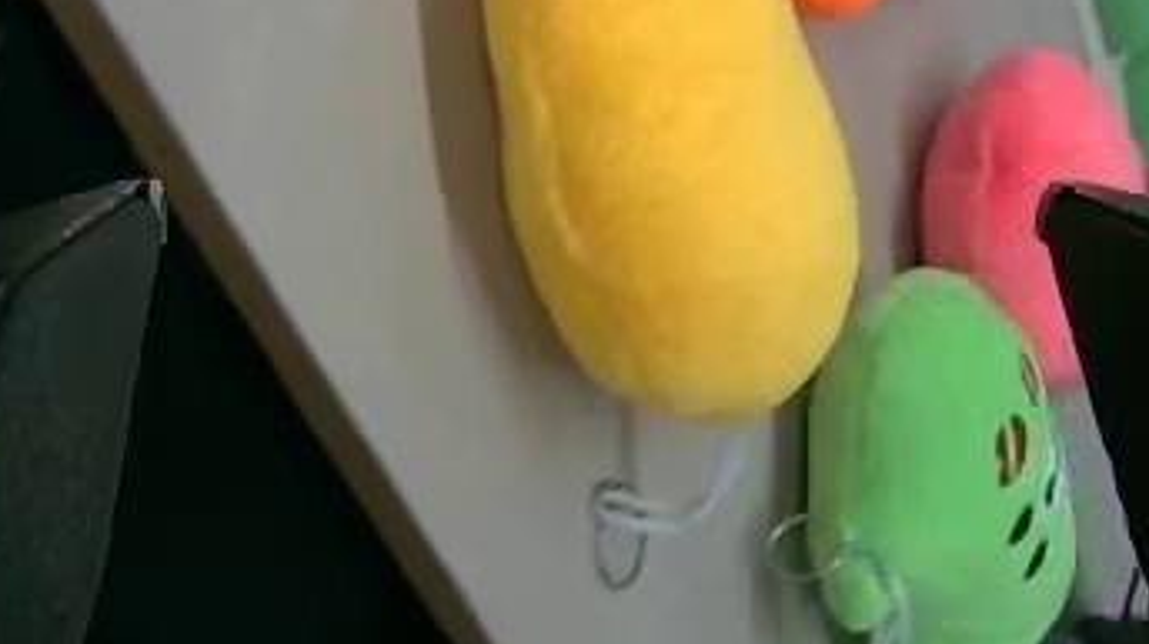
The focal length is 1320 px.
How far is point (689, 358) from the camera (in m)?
0.217
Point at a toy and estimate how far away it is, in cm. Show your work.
Position in the image: (676, 171)
Edges: (507, 162), (805, 54)
Size in pixels = √((805 − 507)² + (162 − 54)²) = 317 px
True size ≈ 5.4 cm
Distance = focal length × true size / size in pixels = 1320 × 5.4 / 317 = 22.5 cm
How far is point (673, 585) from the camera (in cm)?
26.4
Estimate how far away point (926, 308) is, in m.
0.302
